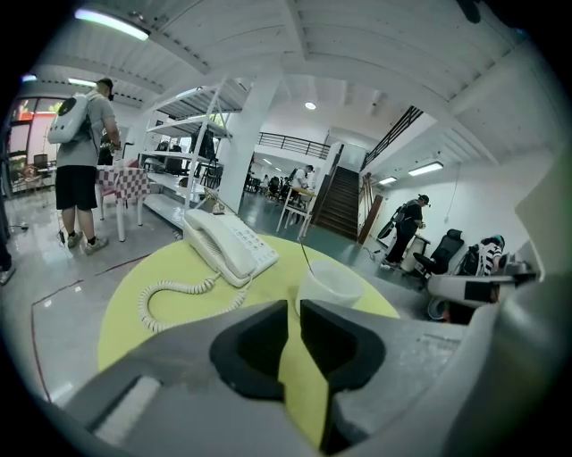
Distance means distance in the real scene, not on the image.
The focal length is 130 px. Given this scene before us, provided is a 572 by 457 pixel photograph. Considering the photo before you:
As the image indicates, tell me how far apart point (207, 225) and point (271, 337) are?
21.9 centimetres

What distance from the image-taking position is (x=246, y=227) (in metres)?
0.354

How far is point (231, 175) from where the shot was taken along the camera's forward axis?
5.126 ft

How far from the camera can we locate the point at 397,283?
1514 millimetres

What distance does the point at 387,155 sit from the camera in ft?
8.420

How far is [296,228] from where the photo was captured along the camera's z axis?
7.986 ft

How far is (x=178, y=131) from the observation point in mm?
1454

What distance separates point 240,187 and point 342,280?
1.798 metres

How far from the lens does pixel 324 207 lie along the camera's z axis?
3699 millimetres

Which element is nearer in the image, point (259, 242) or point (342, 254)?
point (259, 242)

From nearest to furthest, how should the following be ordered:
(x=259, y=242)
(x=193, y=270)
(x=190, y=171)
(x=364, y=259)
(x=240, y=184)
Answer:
(x=193, y=270)
(x=259, y=242)
(x=190, y=171)
(x=240, y=184)
(x=364, y=259)

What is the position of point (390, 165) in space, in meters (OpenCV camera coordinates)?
(2.696, -1.742, 2.892)

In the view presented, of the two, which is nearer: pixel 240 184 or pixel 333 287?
pixel 333 287

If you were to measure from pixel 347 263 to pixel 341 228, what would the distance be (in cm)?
178.0

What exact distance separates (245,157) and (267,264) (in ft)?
5.594

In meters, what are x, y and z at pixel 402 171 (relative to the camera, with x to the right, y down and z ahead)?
(3.187, -1.657, 2.940)

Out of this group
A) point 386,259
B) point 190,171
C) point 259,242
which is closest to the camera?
point 259,242

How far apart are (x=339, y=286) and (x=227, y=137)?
77.84 inches

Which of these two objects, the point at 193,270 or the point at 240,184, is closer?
the point at 193,270

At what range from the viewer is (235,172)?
1568 millimetres

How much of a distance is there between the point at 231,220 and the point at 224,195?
1.514 meters

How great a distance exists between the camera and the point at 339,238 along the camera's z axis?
2.748 m

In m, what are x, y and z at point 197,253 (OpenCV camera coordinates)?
(-0.196, 0.050, 0.257)
